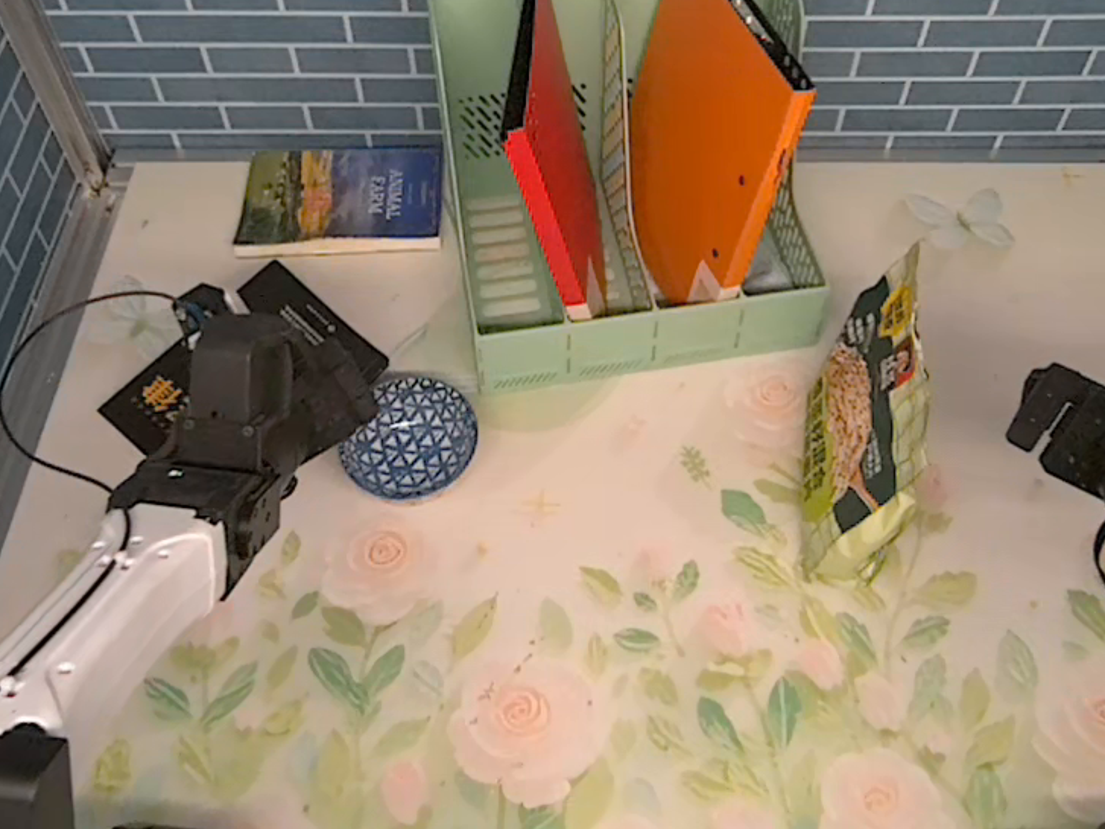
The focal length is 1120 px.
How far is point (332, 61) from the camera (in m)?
1.173
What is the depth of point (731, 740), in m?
0.845
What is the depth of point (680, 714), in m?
0.860
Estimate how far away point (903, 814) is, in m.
0.814
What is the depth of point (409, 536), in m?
0.948
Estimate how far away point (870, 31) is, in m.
1.136
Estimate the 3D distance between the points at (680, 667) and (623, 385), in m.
0.263
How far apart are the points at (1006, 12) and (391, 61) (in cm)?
62.8
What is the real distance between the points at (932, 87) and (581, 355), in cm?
50.4
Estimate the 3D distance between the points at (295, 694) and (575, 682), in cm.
21.6
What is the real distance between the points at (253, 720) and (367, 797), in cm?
10.7
